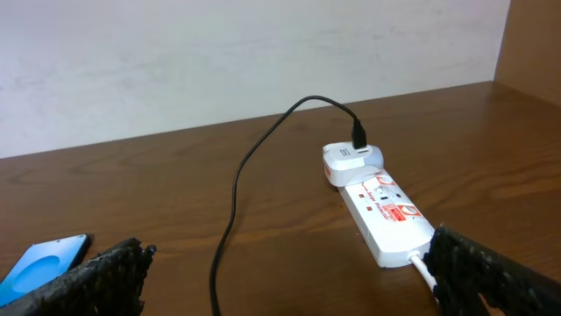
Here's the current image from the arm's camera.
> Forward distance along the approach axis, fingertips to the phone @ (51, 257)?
Approximately 175 millimeters.
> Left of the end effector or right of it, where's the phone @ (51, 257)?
Left.
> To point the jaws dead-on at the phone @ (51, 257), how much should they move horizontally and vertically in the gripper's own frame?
Left 264 millimeters, down 171 millimeters.
